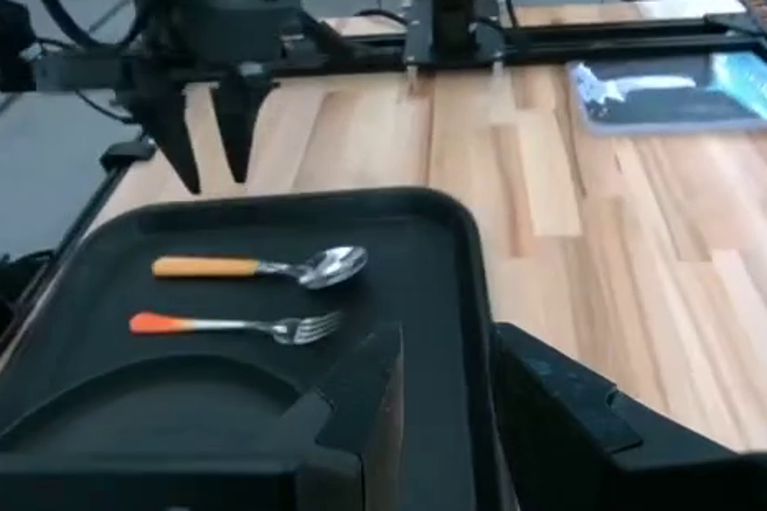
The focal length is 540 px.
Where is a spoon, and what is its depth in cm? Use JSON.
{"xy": [334, 264], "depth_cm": 42.7}
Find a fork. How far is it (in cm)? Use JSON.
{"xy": [294, 330], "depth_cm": 40.2}
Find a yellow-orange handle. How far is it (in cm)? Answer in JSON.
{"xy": [172, 266], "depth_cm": 45.6}
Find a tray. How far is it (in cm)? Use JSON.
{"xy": [418, 289], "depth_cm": 42.4}
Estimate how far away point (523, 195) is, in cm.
49.9
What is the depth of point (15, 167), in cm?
235.9
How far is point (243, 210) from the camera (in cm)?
49.3
